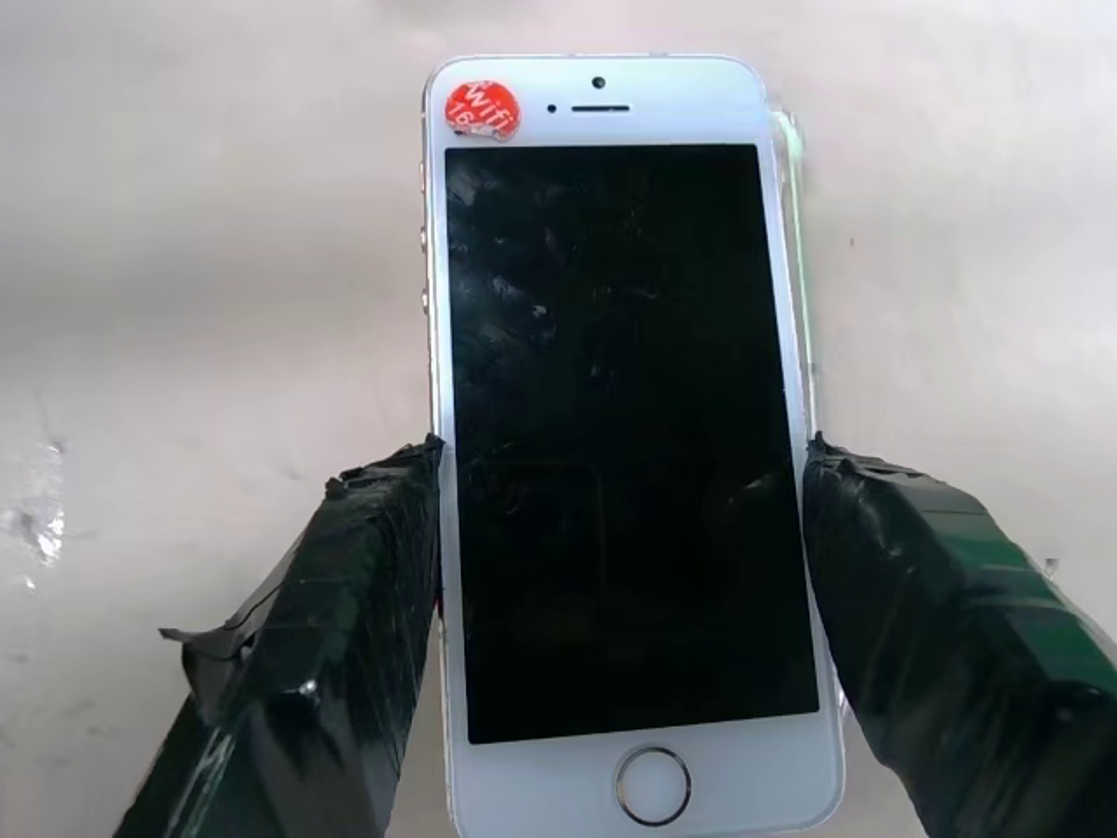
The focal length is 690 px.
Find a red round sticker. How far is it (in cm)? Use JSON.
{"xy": [480, 109], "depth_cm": 10.8}
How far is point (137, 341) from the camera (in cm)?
11.8
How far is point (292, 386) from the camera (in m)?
0.119
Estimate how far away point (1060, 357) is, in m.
0.138
